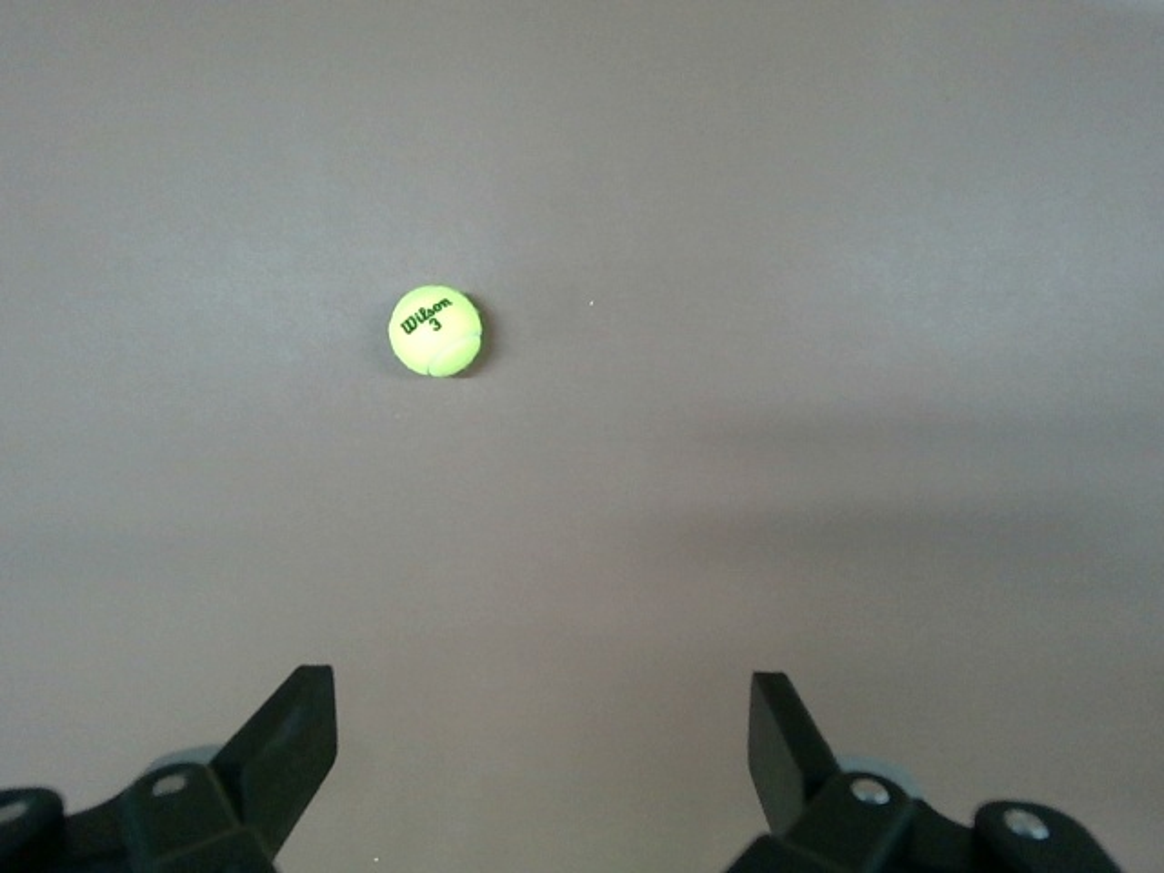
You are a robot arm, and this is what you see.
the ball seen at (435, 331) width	0.067 m.
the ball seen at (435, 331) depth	0.510 m.
